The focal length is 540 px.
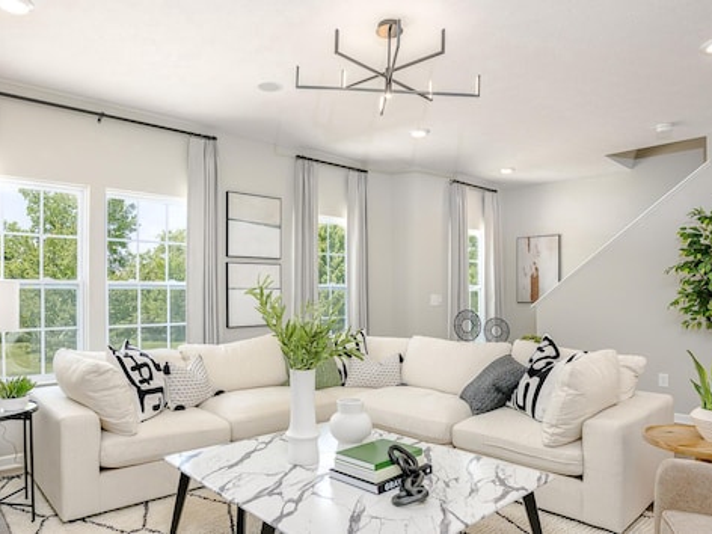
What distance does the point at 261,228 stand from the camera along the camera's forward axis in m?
5.23

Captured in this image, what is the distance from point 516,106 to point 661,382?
3003 mm

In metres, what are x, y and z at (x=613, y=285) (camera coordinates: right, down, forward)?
(2.62, 0.19, 5.57)

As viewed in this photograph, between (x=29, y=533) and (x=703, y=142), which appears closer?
(x=29, y=533)

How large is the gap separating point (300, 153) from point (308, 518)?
171 inches

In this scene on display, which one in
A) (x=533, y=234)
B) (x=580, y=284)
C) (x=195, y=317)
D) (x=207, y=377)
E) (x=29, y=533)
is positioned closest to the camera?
(x=29, y=533)

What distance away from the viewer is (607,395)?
3003 millimetres

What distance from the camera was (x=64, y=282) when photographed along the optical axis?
4.06 meters

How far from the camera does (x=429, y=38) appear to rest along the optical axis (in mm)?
3111

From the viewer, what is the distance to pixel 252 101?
418cm

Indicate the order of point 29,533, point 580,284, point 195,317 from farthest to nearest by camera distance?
point 580,284 > point 195,317 > point 29,533

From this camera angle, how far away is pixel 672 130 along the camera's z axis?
502 cm

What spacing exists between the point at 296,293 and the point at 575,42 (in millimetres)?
3341

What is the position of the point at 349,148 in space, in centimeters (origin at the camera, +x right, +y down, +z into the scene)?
(-8, -126, 570)

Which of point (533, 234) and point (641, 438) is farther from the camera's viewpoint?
point (533, 234)

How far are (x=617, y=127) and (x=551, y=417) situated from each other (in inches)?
127

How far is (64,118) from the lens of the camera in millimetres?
3982

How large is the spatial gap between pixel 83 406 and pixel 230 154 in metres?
2.79

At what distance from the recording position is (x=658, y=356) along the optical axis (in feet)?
17.2

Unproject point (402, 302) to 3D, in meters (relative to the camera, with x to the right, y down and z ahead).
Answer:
(0.56, 0.43, 6.60)

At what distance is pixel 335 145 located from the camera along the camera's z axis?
18.3 ft

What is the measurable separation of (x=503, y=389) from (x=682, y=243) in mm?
2788
